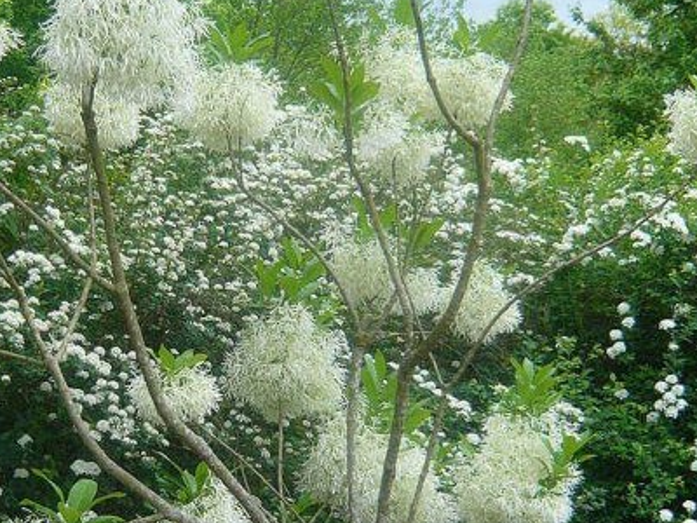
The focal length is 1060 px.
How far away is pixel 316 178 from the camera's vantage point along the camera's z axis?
220 inches

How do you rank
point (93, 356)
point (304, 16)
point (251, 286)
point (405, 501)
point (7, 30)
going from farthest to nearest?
point (304, 16) > point (251, 286) > point (93, 356) > point (405, 501) > point (7, 30)

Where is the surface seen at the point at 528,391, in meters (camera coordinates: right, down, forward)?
(0.48, 0.34, 2.91)

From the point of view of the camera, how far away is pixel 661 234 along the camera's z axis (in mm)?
4746

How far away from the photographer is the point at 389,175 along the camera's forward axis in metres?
2.73

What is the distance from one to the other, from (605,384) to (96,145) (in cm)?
328

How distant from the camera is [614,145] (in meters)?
8.11

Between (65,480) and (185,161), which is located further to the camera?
(185,161)

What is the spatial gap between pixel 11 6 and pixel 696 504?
28.2ft

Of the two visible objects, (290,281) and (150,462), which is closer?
(290,281)

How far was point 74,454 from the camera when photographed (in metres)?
4.11

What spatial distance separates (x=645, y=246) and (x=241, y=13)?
9226mm

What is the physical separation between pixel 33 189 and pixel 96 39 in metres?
3.53

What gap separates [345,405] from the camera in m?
3.12

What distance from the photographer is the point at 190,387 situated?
2633mm

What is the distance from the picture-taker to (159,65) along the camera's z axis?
1825 millimetres

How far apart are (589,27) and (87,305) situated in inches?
653

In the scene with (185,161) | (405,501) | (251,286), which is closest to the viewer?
(405,501)

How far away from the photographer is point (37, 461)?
4.02m

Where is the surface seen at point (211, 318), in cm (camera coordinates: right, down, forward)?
(-55, 23, 430)

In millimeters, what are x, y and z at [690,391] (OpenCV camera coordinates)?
(1388, 522, 4494)

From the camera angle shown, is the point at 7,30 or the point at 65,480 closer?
the point at 7,30

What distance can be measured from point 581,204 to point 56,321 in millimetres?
2920
